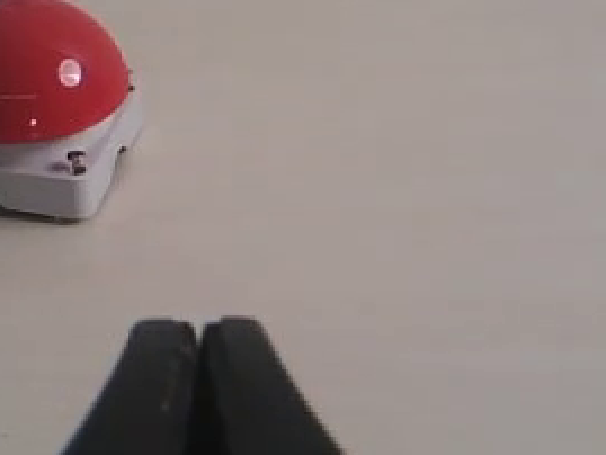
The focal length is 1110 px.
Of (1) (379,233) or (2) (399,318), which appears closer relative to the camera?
(2) (399,318)

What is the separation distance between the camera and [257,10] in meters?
0.61

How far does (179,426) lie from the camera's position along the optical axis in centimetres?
9.5

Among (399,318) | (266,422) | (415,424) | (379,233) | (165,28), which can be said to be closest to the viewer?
(266,422)

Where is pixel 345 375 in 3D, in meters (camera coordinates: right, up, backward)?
(0.014, -0.049, -0.387)

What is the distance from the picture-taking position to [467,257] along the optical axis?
43.8 cm

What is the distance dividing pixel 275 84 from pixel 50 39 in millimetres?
138

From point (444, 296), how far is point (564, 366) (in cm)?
4.9

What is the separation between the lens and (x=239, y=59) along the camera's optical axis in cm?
56.0

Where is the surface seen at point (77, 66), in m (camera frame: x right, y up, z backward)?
(-0.091, 0.065, -0.440)

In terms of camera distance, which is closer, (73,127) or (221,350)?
(221,350)

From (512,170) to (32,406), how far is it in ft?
0.75

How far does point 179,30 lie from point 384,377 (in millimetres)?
270

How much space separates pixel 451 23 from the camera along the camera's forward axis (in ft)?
1.95

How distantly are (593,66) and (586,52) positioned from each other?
0.01 metres

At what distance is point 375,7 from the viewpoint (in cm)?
60.9

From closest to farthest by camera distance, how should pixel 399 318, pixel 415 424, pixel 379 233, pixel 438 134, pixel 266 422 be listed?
pixel 266 422, pixel 415 424, pixel 399 318, pixel 379 233, pixel 438 134

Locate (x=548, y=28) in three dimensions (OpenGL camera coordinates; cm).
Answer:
(12.8, 10.5, -59.1)

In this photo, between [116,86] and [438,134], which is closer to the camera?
[116,86]

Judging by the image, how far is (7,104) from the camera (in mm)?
431

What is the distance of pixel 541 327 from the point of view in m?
0.41

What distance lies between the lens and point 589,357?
0.40 m

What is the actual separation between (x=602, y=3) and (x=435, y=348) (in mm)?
292
